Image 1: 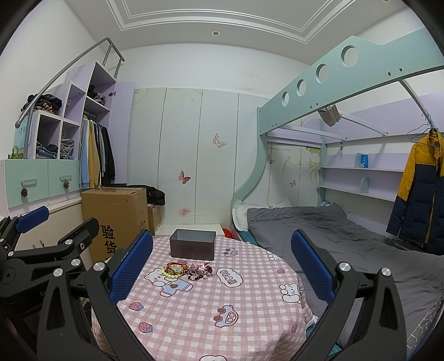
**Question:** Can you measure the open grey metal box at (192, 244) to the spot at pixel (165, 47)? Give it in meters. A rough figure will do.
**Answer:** 2.2

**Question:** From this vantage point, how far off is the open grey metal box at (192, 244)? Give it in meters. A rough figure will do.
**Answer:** 0.5

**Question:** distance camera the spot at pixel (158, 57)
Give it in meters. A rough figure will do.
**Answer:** 1.6

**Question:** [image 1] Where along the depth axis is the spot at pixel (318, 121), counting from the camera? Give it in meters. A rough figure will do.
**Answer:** 1.9

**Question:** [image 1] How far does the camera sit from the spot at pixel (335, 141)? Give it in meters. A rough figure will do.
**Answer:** 1.6

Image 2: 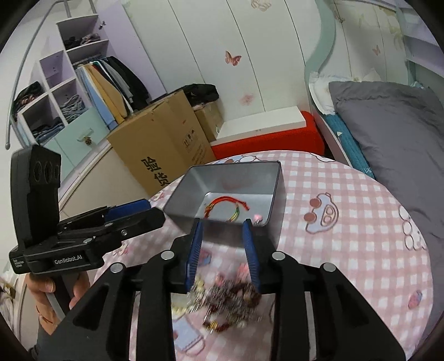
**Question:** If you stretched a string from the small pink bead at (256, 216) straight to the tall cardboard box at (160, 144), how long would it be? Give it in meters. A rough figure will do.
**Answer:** 0.7

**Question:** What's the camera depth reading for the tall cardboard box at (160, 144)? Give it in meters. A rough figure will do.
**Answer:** 0.8

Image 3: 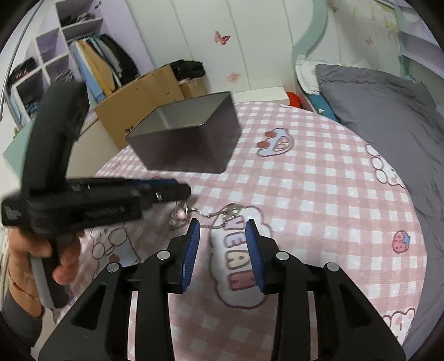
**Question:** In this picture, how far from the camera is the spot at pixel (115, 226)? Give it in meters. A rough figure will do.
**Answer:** 0.2

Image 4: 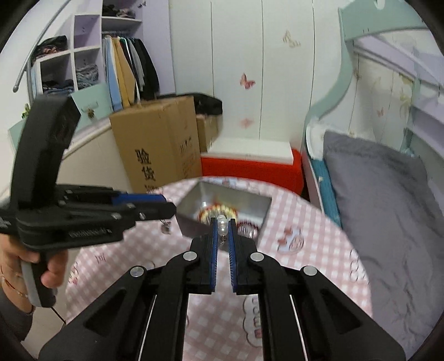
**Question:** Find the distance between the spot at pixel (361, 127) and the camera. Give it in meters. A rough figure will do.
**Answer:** 1.0

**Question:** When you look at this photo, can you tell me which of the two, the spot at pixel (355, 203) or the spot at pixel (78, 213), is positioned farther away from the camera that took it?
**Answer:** spot at pixel (355, 203)

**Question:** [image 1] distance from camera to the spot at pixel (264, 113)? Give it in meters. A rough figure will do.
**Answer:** 1.6

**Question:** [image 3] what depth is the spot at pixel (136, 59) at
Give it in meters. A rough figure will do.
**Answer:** 1.0

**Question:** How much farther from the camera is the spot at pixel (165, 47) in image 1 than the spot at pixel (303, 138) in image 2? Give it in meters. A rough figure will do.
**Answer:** 0.6

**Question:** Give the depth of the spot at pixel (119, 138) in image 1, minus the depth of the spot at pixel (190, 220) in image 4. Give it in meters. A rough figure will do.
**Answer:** 1.2

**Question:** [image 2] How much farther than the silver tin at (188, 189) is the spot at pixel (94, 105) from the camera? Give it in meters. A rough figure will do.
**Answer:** 0.6

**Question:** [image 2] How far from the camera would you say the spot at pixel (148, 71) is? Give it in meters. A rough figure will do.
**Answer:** 1.1

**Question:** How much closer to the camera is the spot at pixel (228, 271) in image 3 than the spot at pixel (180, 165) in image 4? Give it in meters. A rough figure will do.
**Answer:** 0.8

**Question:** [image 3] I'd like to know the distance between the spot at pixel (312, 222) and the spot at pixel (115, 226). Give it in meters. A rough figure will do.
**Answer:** 0.2

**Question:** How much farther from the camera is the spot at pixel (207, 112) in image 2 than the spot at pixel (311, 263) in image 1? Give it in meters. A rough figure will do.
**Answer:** 1.0

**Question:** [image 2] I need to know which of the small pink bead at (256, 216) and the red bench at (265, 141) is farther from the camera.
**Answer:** red bench

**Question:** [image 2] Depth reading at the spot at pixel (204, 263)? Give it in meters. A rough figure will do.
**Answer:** 0.2

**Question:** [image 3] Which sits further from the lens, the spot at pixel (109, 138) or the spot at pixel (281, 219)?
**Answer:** spot at pixel (109, 138)

